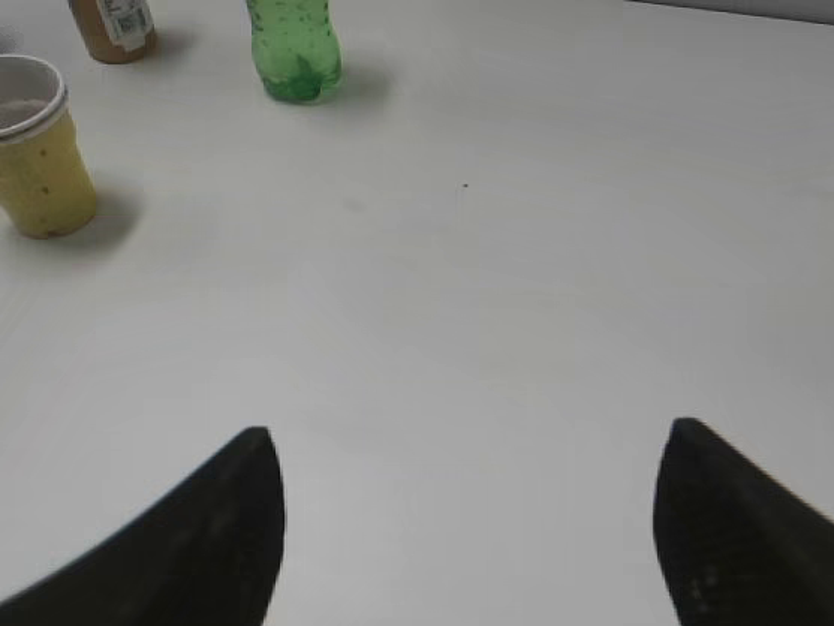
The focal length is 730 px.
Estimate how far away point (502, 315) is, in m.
0.416
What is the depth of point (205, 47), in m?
0.558
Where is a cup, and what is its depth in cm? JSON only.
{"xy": [48, 198], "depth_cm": 41.7}
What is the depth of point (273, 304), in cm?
41.4
